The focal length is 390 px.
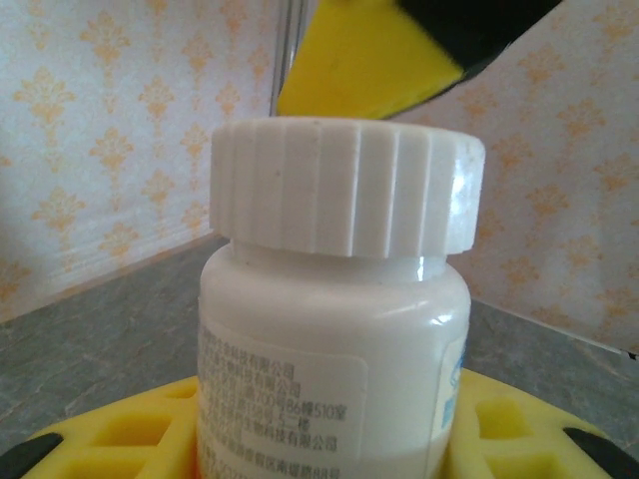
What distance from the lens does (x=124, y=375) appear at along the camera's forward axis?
36.6 cm

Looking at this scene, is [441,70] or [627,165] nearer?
[441,70]

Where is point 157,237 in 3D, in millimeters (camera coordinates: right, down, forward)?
(-237, -5, 591)

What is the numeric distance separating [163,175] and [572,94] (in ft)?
1.940

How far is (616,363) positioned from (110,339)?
2.018 feet

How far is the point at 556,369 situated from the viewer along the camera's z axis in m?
0.474

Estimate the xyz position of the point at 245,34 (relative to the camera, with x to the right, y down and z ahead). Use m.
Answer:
(-0.111, -0.330, 0.624)

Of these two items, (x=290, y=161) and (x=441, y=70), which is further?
(x=441, y=70)

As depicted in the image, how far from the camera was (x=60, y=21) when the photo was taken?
0.390 metres

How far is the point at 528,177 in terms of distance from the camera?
600 millimetres

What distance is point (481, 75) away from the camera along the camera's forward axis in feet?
1.936

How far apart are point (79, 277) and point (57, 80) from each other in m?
0.234

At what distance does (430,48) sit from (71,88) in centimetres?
42.7

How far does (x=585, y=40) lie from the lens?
1.716ft

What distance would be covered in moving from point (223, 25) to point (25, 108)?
0.309 m

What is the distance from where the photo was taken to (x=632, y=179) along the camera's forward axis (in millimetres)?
541

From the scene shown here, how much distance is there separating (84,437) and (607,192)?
0.683m

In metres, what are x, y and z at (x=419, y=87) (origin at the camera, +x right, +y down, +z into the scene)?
(0.036, -0.052, 0.132)

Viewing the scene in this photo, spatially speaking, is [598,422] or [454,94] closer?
[598,422]

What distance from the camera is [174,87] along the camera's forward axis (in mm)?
537

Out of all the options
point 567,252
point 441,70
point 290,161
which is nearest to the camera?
point 290,161

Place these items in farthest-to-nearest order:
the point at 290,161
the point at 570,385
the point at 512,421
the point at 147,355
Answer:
the point at 570,385 > the point at 147,355 > the point at 512,421 > the point at 290,161

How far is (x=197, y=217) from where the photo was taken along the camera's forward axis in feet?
2.160
